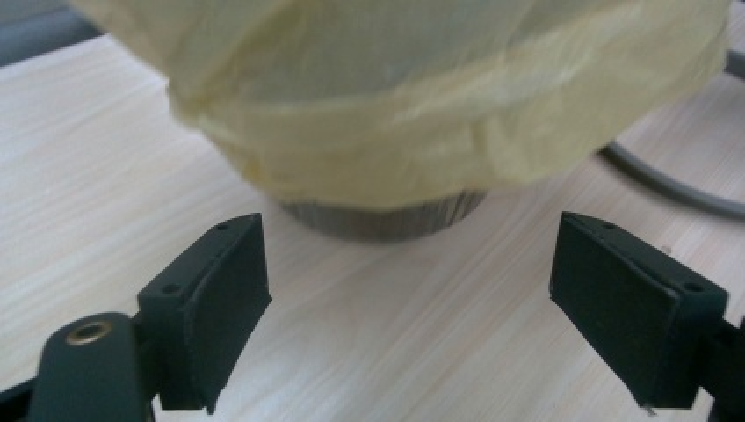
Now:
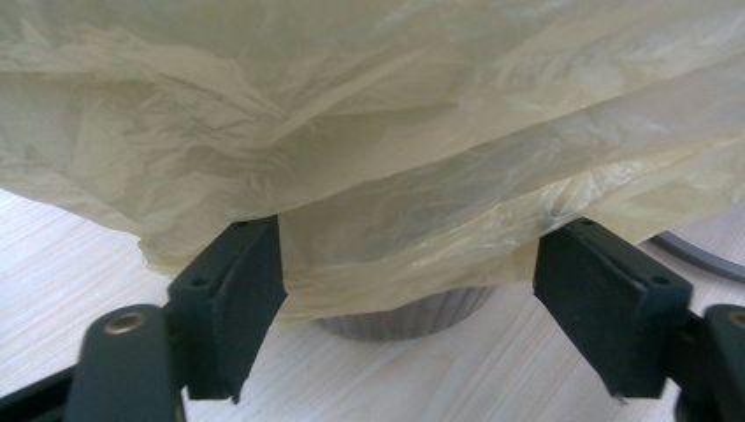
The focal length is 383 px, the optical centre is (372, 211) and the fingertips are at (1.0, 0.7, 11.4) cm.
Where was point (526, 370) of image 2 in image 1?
[504, 273]
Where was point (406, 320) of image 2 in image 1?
[394, 225]
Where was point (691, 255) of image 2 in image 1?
[642, 173]
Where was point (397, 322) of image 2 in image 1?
[385, 226]
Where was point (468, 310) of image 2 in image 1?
[454, 218]
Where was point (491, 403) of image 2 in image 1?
[468, 301]
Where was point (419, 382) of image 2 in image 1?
[399, 281]
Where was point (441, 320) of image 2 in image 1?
[427, 227]
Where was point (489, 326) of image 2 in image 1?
[472, 234]
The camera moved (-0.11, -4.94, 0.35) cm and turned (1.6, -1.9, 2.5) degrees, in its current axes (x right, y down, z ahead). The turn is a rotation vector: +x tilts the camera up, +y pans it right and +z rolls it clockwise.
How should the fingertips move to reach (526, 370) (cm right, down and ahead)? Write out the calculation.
Match in image 1: (504, 273)
Lens distortion: small
Corrected for the turn = (504, 273) rotated by (-1.6, 1.9, -2.5) degrees = (522, 279)
Shift in y = 279 - 370 = -91 px
Pixels from centre = 279 - 211 = 68 px
Depth = (focal length * move down - pixels from centre * move ahead) / shift = (383 * (-4.94) - 68 * 0.35) / (-91) = (-1892.02 - 23.8) / (-91) = -1915.82 / (-91) = 21.1 cm
Right of the camera = (x - centre x) * depth / focal length = (526 - 372) * 21.1 / 383 = 8.5 cm
Down from the camera = (y - centre y) * depth / focal length = (370 - 211) * 21.1 / 383 = 8.8 cm
Offset = (right, down, depth) - fingertips = (8.5, 8.8, 21.1) - (1.0, 0.7, 11.4) = (7.5, 8.1, 9.7) cm
Between the fingers? no
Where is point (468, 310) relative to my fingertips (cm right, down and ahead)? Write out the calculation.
Match in image 1: (454, 218)
Lens distortion: small
Corrected for the turn = (454, 218) rotated by (-1.6, 1.9, -2.5) degrees = (468, 225)
Shift in y = 225 - 310 = -85 px
Pixels from centre = 225 - 211 = 14 px
Depth = (focal length * move down - pixels from centre * move ahead) / shift = (383 * (-4.94) - 14 * 0.35) / (-85) = (-1892.02 - 4.9) / (-85) = -1896.92 / (-85) = 22.3 cm
Right of the camera = (x - centre x) * depth / focal length = (468 - 372) * 22.3 / 383 = 5.6 cm
Down from the camera = (y - centre y) * depth / focal length = (310 - 211) * 22.3 / 383 = 5.8 cm
Offset = (right, down, depth) - fingertips = (5.6, 5.8, 22.3) - (1.0, 0.7, 11.4) = (4.6, 5.1, 10.9) cm
Between the fingers? no
